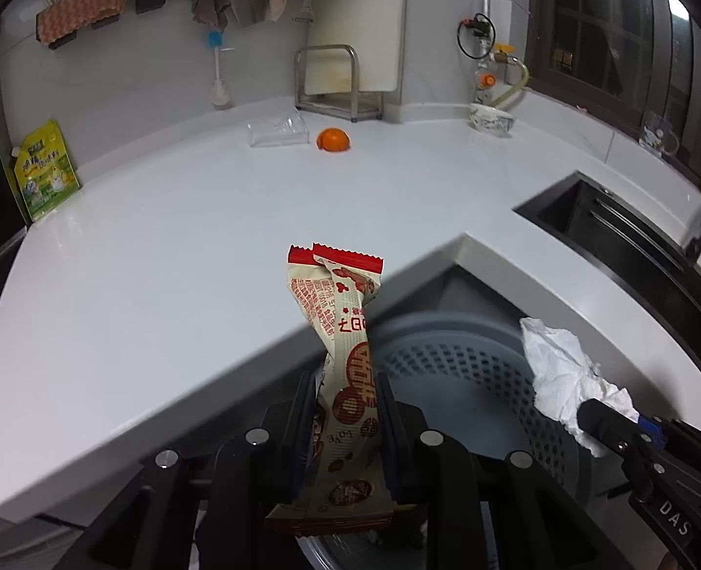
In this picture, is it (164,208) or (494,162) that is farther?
(494,162)

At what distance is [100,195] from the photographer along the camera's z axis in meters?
0.34

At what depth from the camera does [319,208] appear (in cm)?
27.1

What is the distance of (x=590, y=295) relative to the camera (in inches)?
7.93

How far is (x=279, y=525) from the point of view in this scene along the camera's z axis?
76 mm

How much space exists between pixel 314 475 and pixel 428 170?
0.36 meters

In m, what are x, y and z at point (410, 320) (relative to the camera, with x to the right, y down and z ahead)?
(0.053, 0.031, 0.259)

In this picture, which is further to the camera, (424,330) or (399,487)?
(424,330)

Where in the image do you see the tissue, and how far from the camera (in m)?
(564, 368), 0.132 m

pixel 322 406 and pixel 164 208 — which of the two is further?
pixel 164 208

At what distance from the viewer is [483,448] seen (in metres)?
0.32

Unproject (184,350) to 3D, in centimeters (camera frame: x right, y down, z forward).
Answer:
(-9.8, 3.7, 15.5)

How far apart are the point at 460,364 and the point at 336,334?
25.0cm

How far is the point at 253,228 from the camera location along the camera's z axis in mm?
246

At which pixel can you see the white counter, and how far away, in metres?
(173, 271), 0.205 metres

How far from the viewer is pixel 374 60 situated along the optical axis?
436 millimetres

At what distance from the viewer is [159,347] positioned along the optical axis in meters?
0.15

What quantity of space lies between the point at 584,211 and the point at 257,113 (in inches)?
30.07

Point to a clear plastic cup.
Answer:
(275, 131)

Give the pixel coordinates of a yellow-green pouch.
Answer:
(43, 170)

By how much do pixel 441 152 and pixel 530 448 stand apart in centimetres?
42.9

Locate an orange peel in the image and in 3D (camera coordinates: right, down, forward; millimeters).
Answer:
(333, 139), at (-22, -204, 382)
